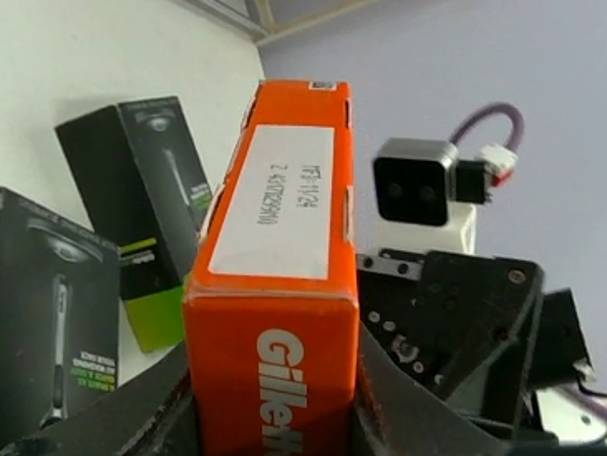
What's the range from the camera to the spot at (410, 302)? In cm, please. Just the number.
32.9

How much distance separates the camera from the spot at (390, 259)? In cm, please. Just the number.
34.5

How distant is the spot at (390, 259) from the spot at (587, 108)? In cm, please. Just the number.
60.9

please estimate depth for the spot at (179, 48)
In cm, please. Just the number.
69.4

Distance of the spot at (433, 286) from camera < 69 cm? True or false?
True

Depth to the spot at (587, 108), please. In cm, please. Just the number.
83.5

